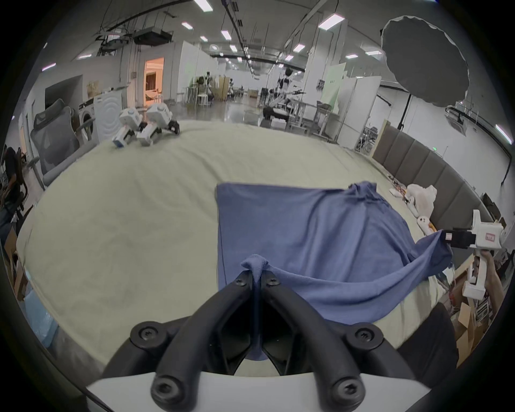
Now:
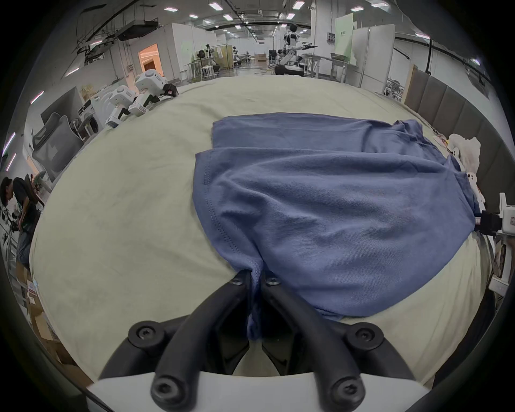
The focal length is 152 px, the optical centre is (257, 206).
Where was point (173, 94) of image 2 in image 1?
[175, 131]
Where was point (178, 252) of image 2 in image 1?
[201, 269]
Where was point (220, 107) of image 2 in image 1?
[218, 167]
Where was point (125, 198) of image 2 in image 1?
[154, 231]
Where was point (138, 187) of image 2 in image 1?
[164, 225]
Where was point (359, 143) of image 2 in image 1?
[308, 213]
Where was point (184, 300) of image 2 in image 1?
[206, 293]
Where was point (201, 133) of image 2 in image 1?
[206, 191]
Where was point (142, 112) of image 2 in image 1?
[148, 143]
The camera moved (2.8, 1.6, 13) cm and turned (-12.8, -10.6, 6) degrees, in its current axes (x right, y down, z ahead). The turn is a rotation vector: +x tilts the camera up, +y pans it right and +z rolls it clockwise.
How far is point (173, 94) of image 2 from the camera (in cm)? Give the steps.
In image 1: (175, 131)
Lens distortion: too large to triangulate
Depth by eye: about 47.7 cm
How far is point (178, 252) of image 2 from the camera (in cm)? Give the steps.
In image 1: (201, 269)
Lens distortion: too large to triangulate
Depth by eye: about 10.8 cm
